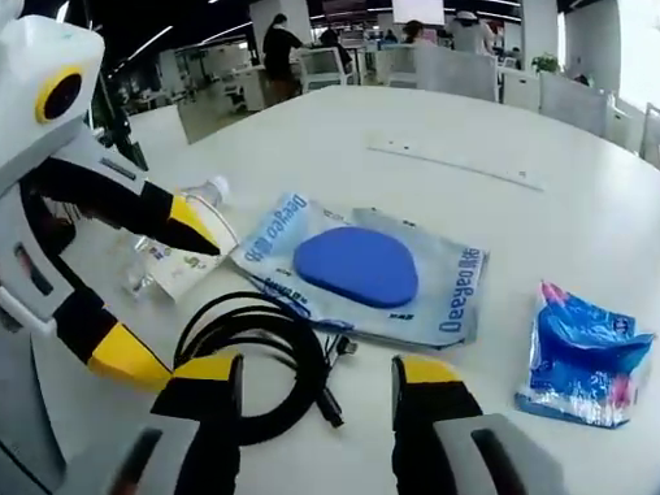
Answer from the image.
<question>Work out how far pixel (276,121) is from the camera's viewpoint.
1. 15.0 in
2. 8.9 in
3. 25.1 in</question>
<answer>3</answer>
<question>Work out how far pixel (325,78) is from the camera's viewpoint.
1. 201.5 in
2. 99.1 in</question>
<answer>2</answer>
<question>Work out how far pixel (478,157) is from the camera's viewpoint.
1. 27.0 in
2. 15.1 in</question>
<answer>2</answer>
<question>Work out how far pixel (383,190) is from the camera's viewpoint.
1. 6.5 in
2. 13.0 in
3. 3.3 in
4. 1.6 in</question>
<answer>2</answer>
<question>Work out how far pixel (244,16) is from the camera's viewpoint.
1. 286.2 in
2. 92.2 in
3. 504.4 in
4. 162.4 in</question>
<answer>4</answer>
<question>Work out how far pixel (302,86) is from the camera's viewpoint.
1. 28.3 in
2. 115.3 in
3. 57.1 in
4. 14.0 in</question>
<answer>2</answer>
